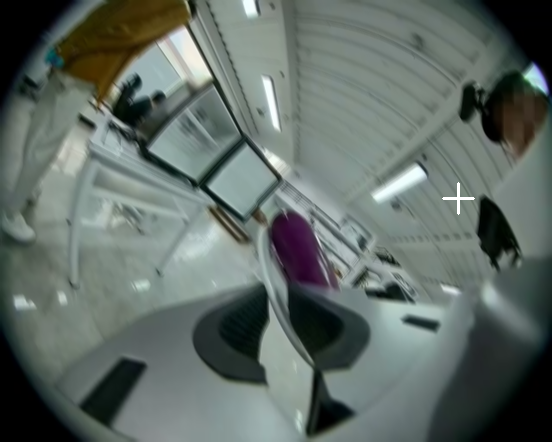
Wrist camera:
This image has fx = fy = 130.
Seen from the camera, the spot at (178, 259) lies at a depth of 4 feet.
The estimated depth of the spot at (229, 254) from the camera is 7 feet.
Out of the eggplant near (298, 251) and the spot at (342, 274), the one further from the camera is the spot at (342, 274).
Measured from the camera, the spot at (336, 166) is 10 feet away.
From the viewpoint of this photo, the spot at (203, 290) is 4 feet away.
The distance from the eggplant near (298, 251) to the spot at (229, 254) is 8 feet.
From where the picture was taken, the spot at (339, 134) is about 7 feet away.
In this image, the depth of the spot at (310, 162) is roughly 12 feet.
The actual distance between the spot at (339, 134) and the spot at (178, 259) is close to 11 feet.
